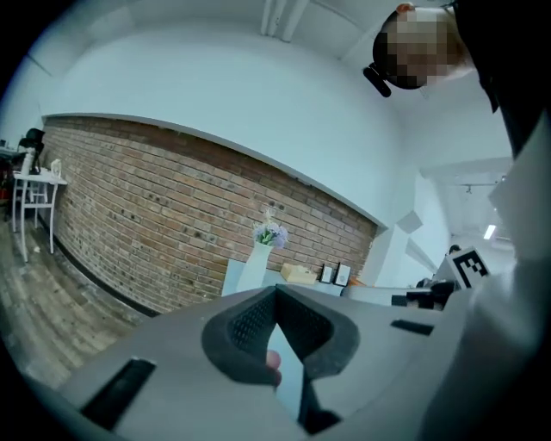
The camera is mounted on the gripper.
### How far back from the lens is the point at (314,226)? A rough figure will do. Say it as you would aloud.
Nine hundred seventy-two millimetres

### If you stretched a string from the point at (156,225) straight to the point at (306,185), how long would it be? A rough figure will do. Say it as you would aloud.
One thousand eighty-four millimetres

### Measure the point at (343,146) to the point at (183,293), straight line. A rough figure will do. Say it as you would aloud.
One thousand five hundred ninety-three millimetres

